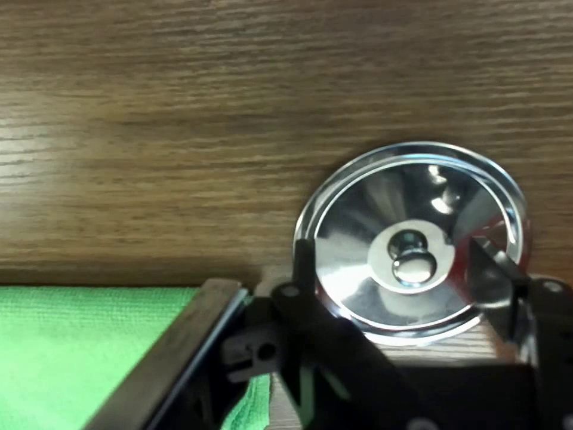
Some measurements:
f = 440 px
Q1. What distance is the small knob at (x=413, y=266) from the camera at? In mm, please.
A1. 177 mm

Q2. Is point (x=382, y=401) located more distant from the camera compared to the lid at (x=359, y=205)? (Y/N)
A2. N

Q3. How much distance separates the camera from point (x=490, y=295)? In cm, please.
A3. 15.6 cm

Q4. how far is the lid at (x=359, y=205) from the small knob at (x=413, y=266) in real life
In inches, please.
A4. 1.4 in

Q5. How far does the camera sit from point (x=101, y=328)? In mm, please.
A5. 199 mm

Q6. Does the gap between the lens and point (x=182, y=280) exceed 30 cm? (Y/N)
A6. N

